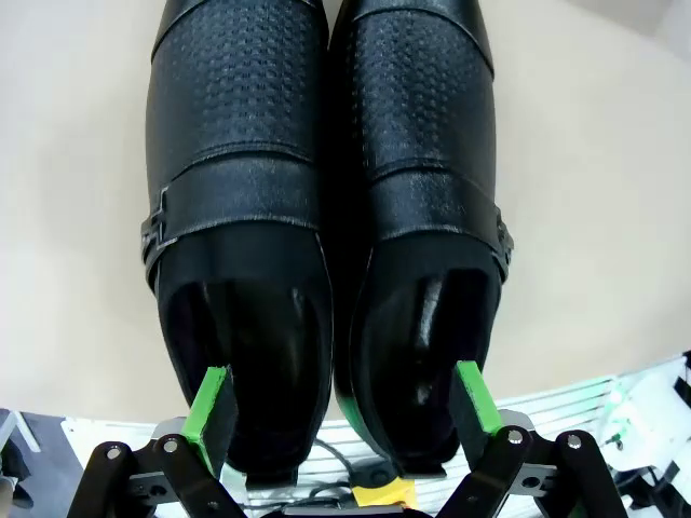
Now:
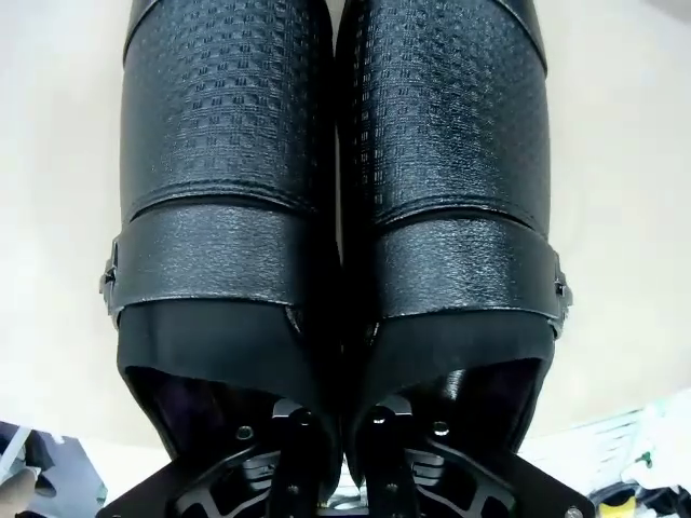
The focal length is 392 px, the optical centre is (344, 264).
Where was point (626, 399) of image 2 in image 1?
[589, 369]
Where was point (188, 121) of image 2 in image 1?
[223, 101]
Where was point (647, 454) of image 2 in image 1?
[616, 437]
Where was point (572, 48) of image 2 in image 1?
[526, 53]
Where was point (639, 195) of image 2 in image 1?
[588, 179]
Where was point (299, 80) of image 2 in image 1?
[306, 73]
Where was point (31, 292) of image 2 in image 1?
[42, 266]
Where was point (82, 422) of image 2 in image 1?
[81, 396]
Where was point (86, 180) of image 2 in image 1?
[106, 159]
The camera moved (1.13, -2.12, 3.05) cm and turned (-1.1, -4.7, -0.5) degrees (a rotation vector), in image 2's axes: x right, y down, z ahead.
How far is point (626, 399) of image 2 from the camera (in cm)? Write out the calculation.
In image 1: (589, 369)
Lens distortion: too large to triangulate
Estimated depth ≈ 25.6 cm
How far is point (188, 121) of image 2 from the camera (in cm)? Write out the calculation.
In image 1: (223, 101)
Lens distortion: too large to triangulate
Estimated depth ≈ 9.5 cm
